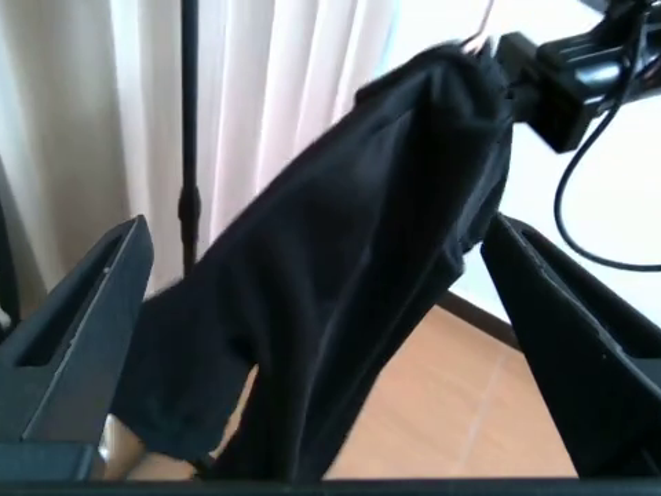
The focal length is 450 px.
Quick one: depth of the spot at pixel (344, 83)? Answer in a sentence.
From the lens, the spot at pixel (344, 83) is about 1.32 metres away.
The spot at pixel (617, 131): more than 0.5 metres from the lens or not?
yes
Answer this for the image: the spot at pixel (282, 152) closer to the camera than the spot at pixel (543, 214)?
yes
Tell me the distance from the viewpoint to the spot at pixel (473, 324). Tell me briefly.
The depth of the spot at pixel (473, 324) is 1.72 metres.
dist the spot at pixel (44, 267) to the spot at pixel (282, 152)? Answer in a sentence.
Taking depth into account, the spot at pixel (44, 267) and the spot at pixel (282, 152) are 0.69 metres apart.
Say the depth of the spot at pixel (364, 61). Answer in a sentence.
The distance between the lens and the spot at pixel (364, 61) is 1.36 metres.
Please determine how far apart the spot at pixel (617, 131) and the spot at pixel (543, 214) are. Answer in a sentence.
The real-world distance between the spot at pixel (617, 131) and the spot at pixel (543, 214) is approximately 0.29 metres.
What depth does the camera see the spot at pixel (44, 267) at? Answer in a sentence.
The camera sees the spot at pixel (44, 267) at a depth of 0.68 metres.
